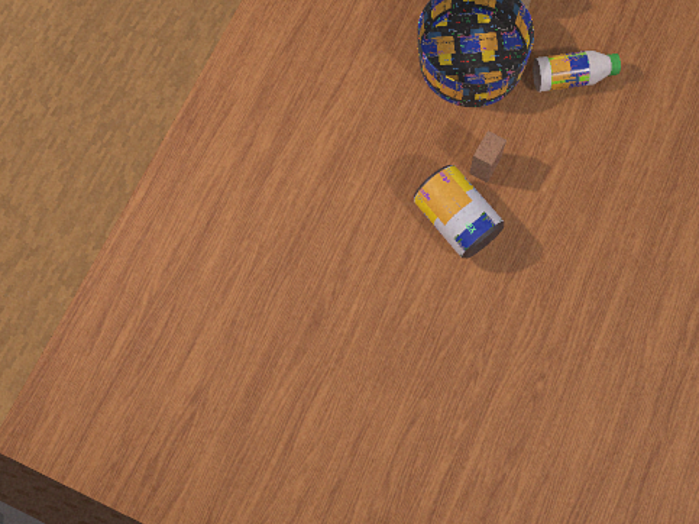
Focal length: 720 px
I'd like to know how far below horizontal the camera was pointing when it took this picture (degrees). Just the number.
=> 75
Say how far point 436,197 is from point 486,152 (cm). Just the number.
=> 9.2
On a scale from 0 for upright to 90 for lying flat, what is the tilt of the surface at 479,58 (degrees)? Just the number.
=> 90
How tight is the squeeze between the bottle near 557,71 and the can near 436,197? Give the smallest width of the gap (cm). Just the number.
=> 17.4
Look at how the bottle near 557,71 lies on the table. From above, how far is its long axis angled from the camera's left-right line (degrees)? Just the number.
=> 7
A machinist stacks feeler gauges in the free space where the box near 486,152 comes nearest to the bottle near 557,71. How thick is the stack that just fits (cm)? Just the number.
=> 11.1
